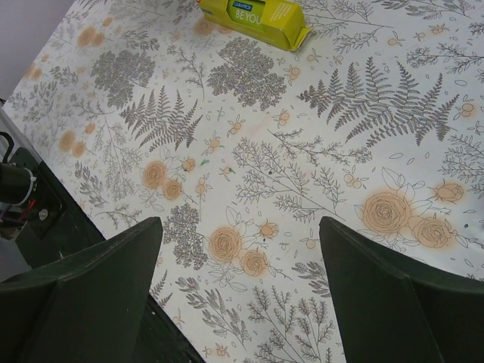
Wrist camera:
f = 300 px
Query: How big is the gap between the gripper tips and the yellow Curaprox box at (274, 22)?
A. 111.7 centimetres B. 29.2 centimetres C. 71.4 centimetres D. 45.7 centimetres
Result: B
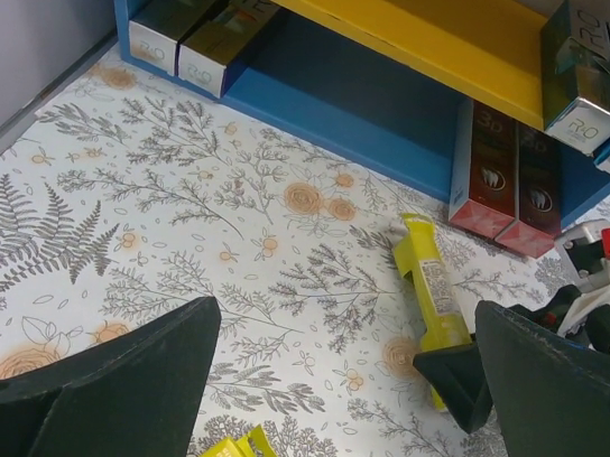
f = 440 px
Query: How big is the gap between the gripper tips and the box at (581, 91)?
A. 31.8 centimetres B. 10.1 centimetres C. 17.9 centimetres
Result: A
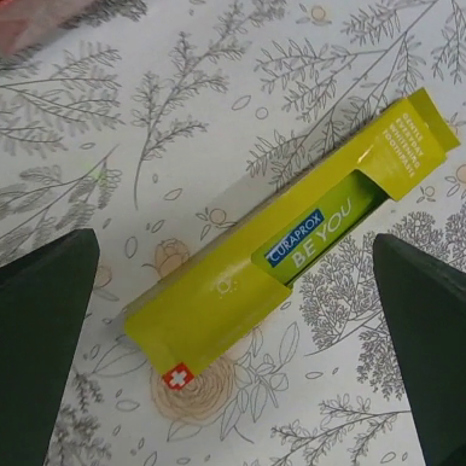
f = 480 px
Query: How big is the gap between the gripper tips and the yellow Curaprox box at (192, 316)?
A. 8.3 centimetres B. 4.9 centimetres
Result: B
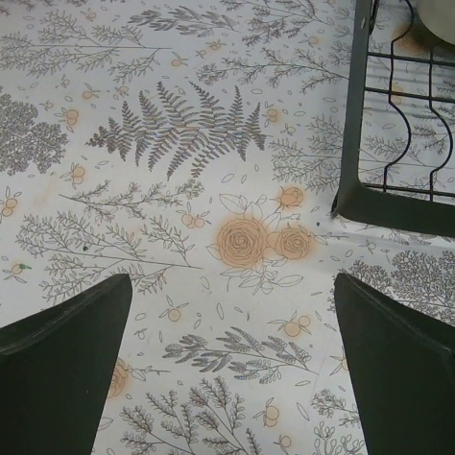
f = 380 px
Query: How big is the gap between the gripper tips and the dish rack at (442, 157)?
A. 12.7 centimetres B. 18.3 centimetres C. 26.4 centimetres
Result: C
